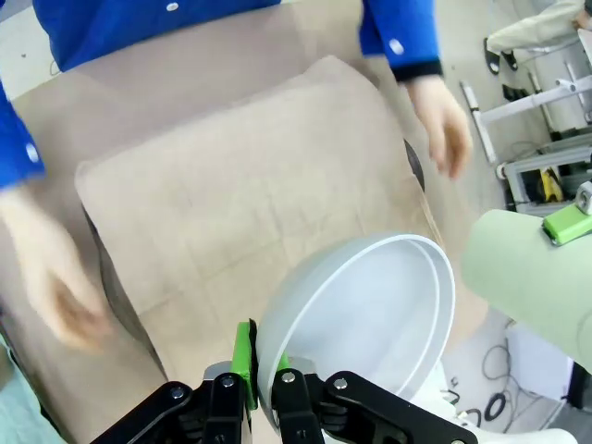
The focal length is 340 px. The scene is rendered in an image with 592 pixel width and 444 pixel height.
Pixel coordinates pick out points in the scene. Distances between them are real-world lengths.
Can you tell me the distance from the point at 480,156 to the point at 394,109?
1.52m

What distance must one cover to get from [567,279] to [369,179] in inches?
12.83

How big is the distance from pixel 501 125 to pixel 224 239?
6.632ft

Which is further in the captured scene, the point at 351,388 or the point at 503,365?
the point at 503,365

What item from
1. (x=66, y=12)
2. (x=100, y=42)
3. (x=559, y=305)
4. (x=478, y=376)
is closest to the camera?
(x=559, y=305)

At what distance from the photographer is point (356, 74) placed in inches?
16.50

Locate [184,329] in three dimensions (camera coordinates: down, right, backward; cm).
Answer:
(11.5, -12.0, -36.0)

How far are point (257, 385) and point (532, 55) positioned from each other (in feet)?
9.93

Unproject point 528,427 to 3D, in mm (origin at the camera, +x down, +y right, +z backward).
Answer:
(1628, 1958, -1878)

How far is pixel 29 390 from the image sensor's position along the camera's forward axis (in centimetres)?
29.5

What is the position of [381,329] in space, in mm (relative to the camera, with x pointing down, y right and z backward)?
(53, 48, -166)

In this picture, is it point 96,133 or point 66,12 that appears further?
point 96,133

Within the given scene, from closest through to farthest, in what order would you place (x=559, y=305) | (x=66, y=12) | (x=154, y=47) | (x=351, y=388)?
(x=351, y=388), (x=559, y=305), (x=66, y=12), (x=154, y=47)

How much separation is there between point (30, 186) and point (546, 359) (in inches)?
89.71

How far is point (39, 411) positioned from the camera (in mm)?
293

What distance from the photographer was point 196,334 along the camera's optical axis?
14.37 inches

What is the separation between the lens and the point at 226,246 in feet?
1.25

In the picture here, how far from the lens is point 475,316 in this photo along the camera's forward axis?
50.6 centimetres

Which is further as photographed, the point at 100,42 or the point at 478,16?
the point at 478,16

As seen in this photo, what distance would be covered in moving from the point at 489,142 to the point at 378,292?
1920mm

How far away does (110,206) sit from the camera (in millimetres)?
331

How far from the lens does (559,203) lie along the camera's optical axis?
4.587 ft

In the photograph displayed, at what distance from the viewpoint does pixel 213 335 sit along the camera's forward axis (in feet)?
1.22
